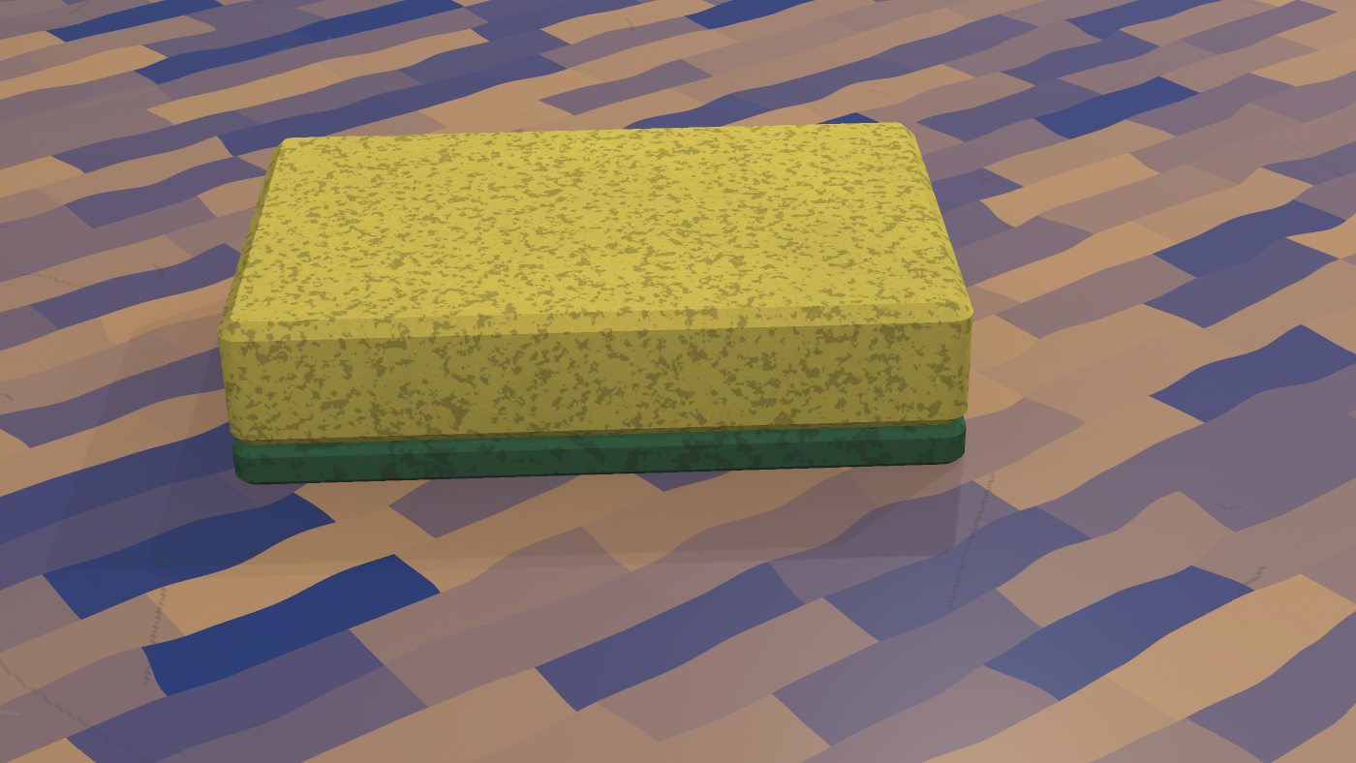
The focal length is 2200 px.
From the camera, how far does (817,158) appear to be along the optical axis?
345 millimetres

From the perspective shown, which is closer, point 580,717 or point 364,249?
point 580,717

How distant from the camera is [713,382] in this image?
0.999 ft

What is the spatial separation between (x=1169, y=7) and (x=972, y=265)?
13.7 centimetres

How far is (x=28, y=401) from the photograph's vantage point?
0.333m

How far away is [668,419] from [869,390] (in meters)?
0.028

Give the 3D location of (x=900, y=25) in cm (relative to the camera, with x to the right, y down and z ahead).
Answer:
(4.7, -7.6, 46.9)

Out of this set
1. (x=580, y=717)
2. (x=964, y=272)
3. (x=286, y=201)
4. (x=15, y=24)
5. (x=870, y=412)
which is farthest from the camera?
(x=15, y=24)

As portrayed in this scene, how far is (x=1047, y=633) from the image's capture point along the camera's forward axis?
278 millimetres

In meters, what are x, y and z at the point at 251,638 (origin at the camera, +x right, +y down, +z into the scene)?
(-0.054, 0.033, 0.279)

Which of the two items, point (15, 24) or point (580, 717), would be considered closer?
point (580, 717)

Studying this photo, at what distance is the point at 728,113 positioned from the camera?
1.403 feet

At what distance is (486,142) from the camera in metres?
0.352

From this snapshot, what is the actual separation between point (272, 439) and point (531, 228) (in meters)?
0.050

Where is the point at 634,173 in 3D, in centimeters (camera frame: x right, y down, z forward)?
(-0.7, -3.2, 34.1)

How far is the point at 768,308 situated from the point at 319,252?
6.7cm

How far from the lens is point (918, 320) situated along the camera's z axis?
0.988 ft

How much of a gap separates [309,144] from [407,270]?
1.97 inches

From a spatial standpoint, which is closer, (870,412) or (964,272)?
(870,412)

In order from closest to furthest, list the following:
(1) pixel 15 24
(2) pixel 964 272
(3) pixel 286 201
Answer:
(3) pixel 286 201 → (2) pixel 964 272 → (1) pixel 15 24

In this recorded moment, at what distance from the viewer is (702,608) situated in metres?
0.284

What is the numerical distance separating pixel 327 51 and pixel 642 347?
184 mm

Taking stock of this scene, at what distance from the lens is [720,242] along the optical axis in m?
0.319
